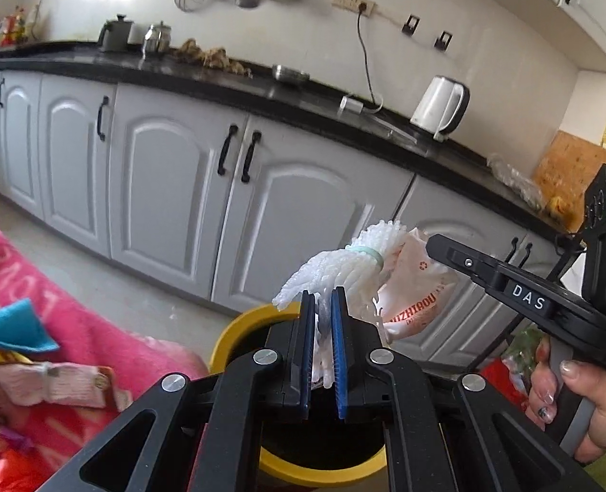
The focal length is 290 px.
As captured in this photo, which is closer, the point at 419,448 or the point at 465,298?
the point at 419,448

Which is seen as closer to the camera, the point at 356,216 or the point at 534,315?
the point at 534,315

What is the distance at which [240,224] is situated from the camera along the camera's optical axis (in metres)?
0.737

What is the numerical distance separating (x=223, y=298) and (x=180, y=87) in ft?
2.025

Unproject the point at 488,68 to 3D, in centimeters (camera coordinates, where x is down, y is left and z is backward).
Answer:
(-72.1, -75.2, -86.4)

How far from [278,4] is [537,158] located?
133.1 centimetres

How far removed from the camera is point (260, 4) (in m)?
0.855

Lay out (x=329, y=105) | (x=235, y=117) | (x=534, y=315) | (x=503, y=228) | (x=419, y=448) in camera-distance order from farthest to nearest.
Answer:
1. (x=329, y=105)
2. (x=503, y=228)
3. (x=235, y=117)
4. (x=534, y=315)
5. (x=419, y=448)

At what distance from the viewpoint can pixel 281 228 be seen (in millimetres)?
730

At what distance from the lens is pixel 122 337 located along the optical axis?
0.803ft

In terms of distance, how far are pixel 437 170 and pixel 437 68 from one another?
0.662 m

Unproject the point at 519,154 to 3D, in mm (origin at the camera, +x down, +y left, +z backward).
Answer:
(-406, -980, -1020)

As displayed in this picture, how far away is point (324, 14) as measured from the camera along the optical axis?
86.0 centimetres

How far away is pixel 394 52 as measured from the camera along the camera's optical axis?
905 millimetres

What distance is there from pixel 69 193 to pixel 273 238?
2.439 feet

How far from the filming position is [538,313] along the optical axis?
11.0 centimetres

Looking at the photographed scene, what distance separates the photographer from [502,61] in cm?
82.9

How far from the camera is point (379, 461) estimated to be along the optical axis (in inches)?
10.15

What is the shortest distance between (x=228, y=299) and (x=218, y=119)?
537 mm

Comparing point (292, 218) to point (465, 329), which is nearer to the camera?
point (292, 218)

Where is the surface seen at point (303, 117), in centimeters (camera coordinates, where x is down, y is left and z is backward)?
(-26.2, 0.0, -56.0)

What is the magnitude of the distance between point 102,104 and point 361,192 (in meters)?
0.723

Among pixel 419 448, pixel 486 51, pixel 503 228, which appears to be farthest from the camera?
pixel 486 51
